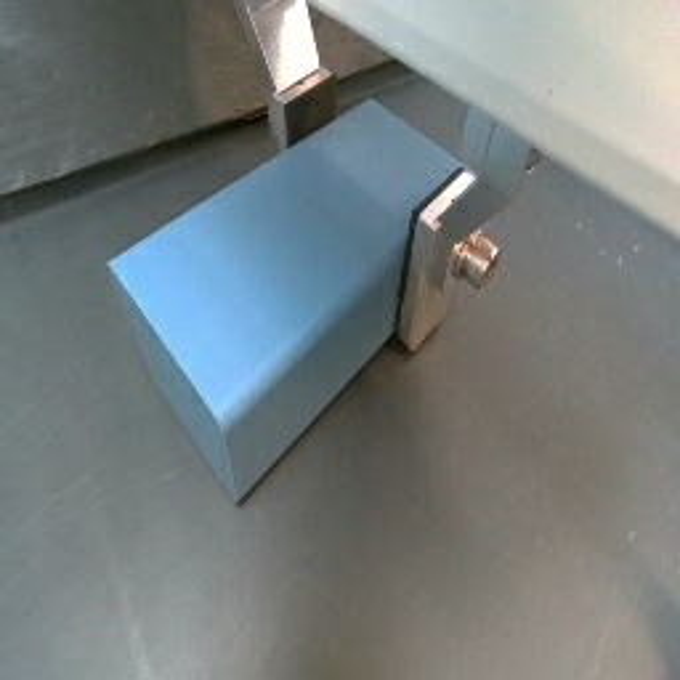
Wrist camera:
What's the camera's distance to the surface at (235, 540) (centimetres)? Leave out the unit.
10
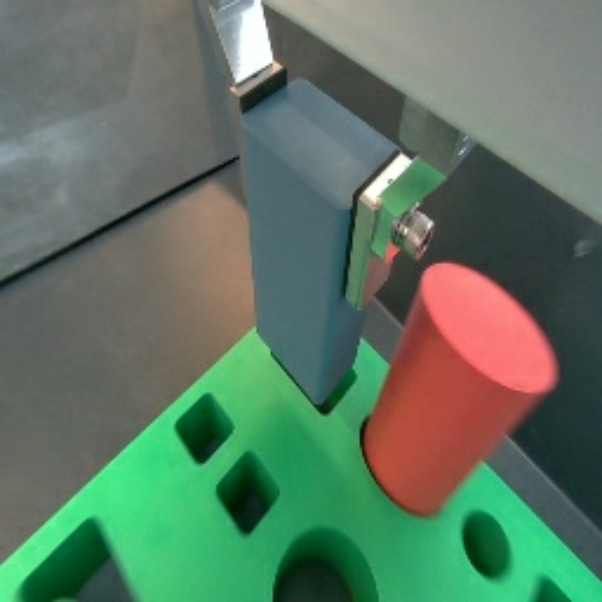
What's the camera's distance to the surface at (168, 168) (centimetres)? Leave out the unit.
39
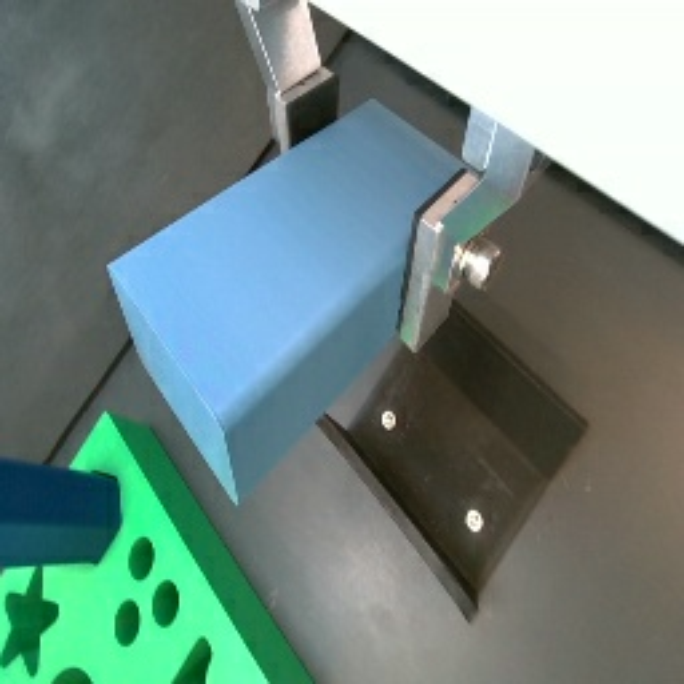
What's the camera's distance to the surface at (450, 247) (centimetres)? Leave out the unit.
12
